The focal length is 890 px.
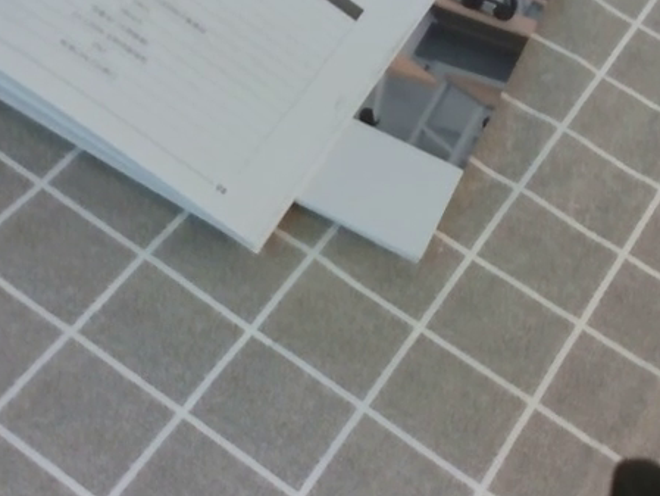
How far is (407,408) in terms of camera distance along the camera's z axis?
12.12 inches

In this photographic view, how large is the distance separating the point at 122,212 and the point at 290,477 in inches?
4.51

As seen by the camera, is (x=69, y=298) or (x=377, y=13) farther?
(x=377, y=13)

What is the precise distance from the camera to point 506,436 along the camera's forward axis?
30.9cm

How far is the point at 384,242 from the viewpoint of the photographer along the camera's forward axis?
33.1 cm

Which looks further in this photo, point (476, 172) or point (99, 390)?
point (476, 172)

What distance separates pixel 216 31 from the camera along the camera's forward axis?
1.143ft

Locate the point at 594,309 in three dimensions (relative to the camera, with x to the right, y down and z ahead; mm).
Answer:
(100, 23, 339)

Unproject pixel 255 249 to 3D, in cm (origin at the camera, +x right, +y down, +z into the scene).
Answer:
(-2.7, 0.1, 31.6)

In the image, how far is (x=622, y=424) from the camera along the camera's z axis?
1.043 feet

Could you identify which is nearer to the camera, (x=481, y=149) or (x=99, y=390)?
(x=99, y=390)

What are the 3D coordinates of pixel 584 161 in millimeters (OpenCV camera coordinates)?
(105, -36, 372)

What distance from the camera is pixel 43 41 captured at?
1.067 feet

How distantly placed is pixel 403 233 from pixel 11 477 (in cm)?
15.9

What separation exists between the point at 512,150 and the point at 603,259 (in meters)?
0.06

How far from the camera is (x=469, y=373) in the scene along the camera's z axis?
31.8 centimetres

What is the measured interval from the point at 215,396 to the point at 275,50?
0.457 ft

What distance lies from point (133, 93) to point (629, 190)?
0.20 meters

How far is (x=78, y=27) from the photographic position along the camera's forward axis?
0.33 meters

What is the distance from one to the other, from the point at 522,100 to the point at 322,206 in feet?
0.36

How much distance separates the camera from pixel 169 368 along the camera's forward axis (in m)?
0.30
